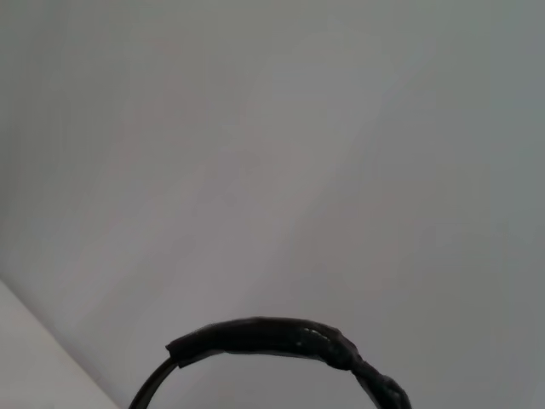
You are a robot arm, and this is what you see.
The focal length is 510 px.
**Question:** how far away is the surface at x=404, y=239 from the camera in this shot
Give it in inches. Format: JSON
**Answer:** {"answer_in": 16.8}

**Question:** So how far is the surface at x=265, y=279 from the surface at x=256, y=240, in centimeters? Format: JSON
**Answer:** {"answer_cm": 3.7}

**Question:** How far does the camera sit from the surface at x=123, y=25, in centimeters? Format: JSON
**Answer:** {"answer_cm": 57.3}

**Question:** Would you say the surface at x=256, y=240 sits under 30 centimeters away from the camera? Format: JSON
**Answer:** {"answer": false}

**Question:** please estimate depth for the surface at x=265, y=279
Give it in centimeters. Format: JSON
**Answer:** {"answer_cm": 47.1}

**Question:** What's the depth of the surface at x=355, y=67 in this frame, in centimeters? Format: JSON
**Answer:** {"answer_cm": 46.2}

